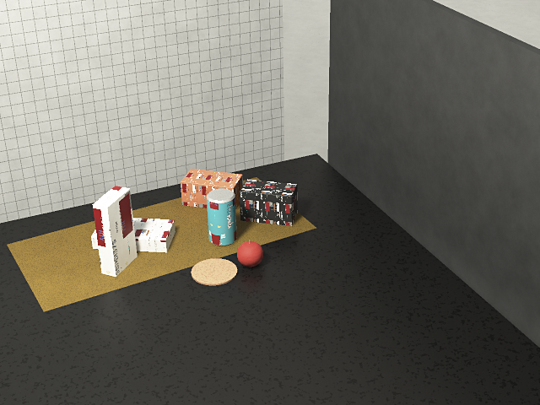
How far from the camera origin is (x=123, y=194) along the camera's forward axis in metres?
1.912

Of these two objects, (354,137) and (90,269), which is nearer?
(90,269)

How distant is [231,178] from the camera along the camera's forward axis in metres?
2.202

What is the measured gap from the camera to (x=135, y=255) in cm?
201.0

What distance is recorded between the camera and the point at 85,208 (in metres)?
2.221

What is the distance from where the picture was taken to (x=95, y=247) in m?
2.048

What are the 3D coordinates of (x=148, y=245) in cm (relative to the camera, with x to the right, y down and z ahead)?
(-28.0, 10.1, 202.8)

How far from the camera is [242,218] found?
214.8 centimetres

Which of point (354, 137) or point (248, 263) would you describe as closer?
point (248, 263)

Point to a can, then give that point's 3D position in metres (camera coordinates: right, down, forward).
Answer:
(221, 217), at (-0.111, 0.034, 2.009)

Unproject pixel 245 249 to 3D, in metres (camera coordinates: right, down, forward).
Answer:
(-0.055, 0.104, 1.946)

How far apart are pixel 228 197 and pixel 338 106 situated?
1.735ft

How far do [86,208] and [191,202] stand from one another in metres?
0.269

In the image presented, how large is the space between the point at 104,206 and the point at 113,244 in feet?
0.316

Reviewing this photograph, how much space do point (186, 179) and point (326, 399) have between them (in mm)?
803

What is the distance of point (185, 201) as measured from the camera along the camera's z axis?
2.217m

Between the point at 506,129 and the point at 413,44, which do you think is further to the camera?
the point at 413,44

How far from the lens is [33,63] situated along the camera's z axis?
2275 millimetres
